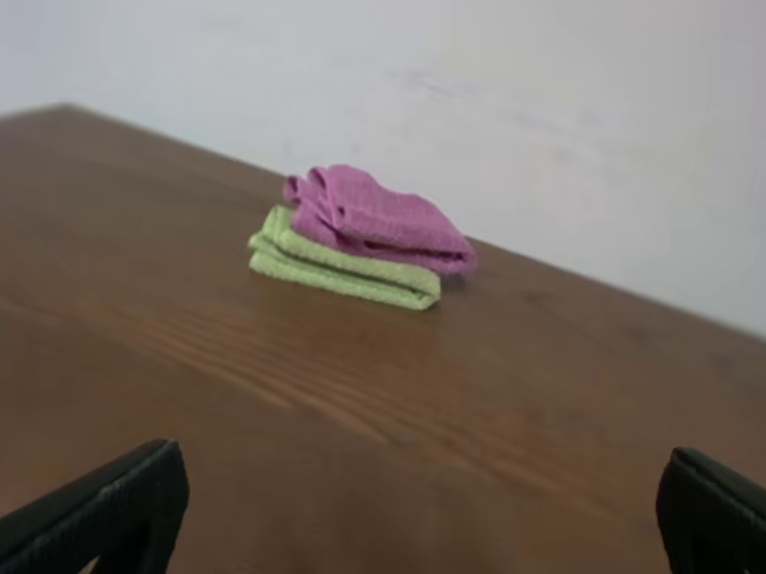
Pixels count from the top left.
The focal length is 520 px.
What distance lies between the purple cloth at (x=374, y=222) and the tips of the gripper? In centimetres, please. Digits only. Answer: 33.5
